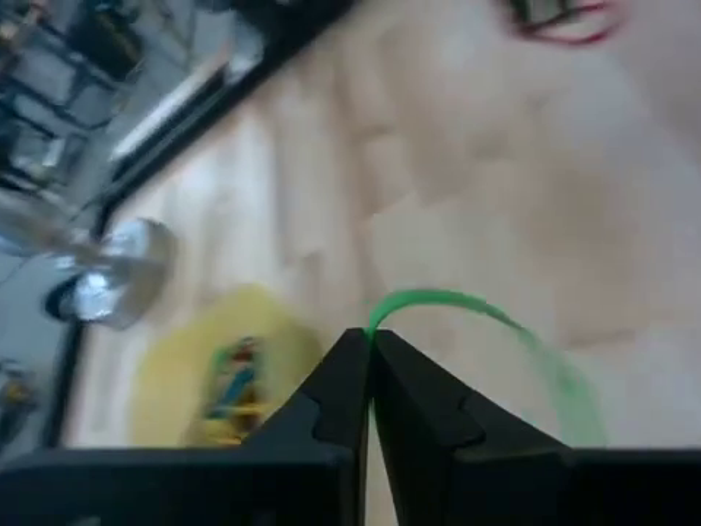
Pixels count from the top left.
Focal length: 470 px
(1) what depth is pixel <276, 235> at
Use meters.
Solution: approx. 0.404 meters
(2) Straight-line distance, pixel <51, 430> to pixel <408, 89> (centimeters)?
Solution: approx. 49.1 centimeters
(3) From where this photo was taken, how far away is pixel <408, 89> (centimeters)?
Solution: approx. 37.9 centimeters
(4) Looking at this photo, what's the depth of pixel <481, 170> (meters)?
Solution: approx. 0.302 meters
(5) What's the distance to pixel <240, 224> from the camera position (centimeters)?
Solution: approx. 44.7 centimeters
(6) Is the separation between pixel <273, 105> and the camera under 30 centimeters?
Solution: no
